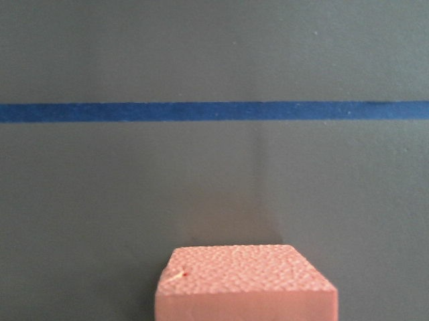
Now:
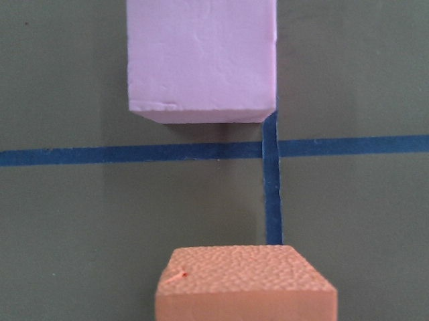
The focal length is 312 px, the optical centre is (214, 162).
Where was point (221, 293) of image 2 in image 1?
moved
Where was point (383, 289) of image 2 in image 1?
out of view
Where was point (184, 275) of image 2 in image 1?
moved
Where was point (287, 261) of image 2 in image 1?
moved
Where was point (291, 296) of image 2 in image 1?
moved
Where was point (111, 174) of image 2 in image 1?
out of view
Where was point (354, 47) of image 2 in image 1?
out of view
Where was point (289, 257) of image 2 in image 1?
moved
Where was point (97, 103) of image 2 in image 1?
out of view
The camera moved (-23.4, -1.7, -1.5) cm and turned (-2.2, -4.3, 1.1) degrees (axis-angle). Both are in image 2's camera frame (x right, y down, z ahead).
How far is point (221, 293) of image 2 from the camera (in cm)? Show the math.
In image 1: it moved, so can't triangulate
Depth ≈ 10.2 cm
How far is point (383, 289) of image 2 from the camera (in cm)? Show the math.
In image 1: out of view, so can't triangulate
Depth ≈ 18.3 cm
